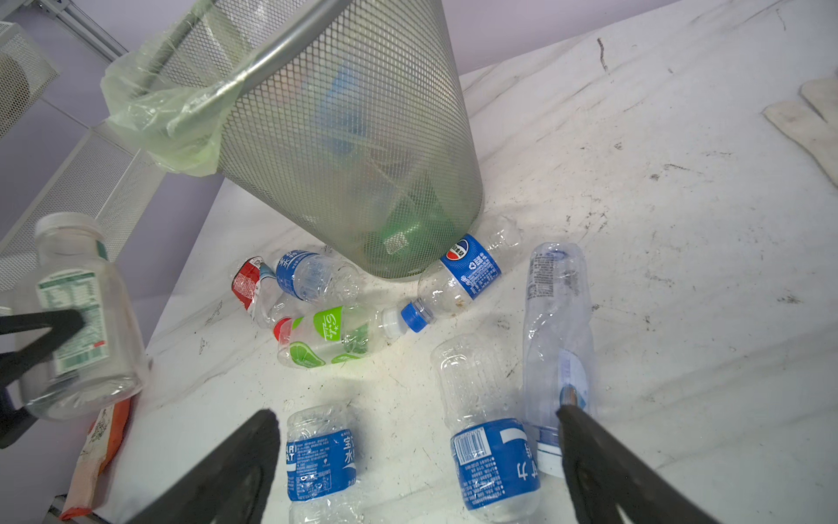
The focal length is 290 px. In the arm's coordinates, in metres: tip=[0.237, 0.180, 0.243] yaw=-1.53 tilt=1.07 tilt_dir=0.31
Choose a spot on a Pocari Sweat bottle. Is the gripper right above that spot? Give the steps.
Pocari Sweat bottle: at (490, 448)
Where the gripper would land: (510, 431)
Error right in the picture ≈ -0.014 m
Error up in the picture ≈ -0.010 m
Picture right, in the arm's axes = (cos(yaw), sin(yaw)) = (cos(-1.53), sin(-1.53)) = (0.041, -0.999)
Picture up, in the arm's axes = (-sin(yaw), cos(yaw)) = (0.999, 0.041)
Move = error right * picture right + error up * picture up = -0.014 * (0.041, -0.999) + (-0.010) * (0.999, 0.041) = (-0.011, 0.014) m
New position = tip + move = (0.237, 0.180) + (-0.011, 0.014) = (0.226, 0.194) m
Distance to move = sqrt((-0.011)^2 + 0.014^2) = 0.018 m
Lined up (within 0.02 m)? 0.018 < 0.02, so yes
